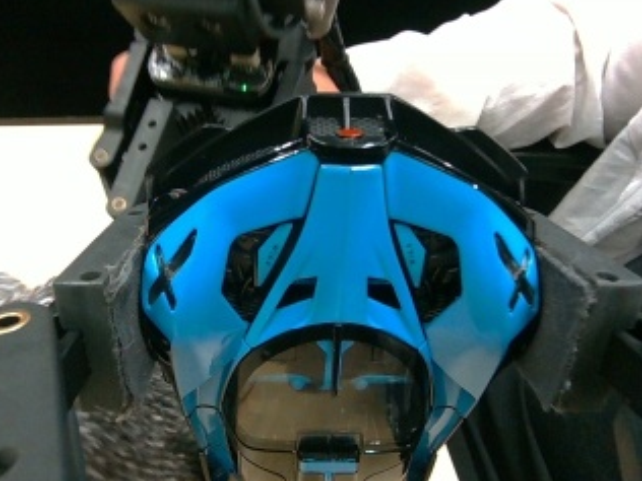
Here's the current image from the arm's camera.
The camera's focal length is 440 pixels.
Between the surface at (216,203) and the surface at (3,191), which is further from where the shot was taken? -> surface at (3,191)
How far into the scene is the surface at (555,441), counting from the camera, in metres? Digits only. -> 0.262
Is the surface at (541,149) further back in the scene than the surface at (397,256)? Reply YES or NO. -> YES.
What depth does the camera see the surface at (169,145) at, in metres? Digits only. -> 0.167
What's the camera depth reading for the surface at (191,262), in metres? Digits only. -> 0.077
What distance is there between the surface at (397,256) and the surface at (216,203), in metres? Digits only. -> 0.032
